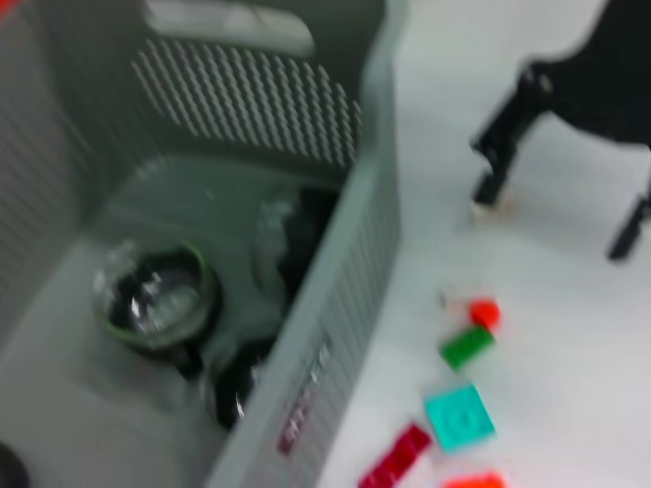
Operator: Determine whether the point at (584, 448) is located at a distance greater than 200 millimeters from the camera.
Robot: Yes.
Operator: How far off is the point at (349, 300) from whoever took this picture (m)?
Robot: 0.314 meters.
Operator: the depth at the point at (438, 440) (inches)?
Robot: 14.2 inches.
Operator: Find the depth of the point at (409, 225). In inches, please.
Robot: 17.2 inches.
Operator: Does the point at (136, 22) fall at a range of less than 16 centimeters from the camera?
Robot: No.
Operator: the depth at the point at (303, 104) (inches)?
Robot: 15.6 inches.
